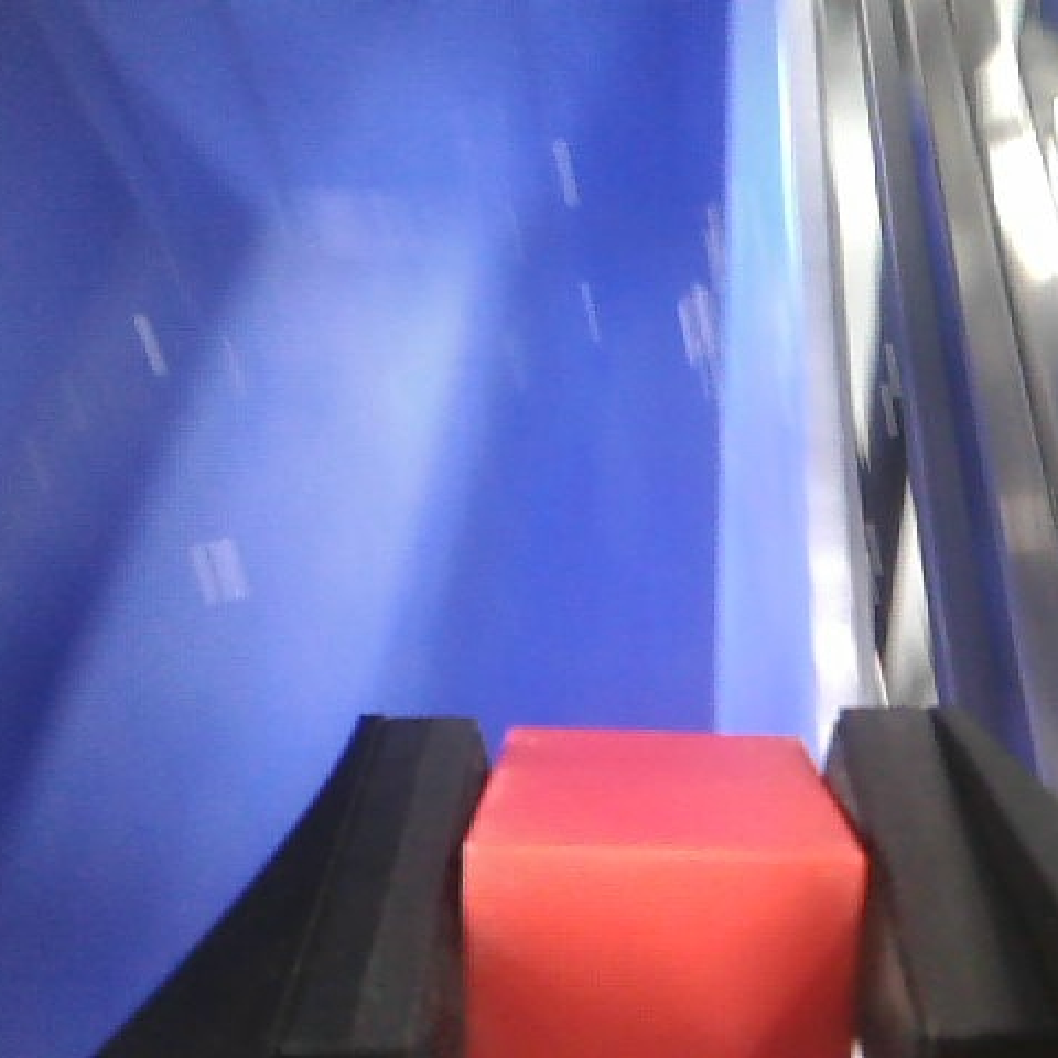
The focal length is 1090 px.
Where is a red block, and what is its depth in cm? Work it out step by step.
Position in the image: (666, 882)
Endpoints: (463, 893), (862, 893)
Size in pixels = 862 - 463 = 399 px
Real size ≈ 3.4 cm
Depth = focal length × real size / size in pixels = 1090 × 3.4 / 399 = 9.3 cm
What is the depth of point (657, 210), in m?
0.564
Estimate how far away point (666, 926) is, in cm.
9.0
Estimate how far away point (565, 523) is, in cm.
44.6
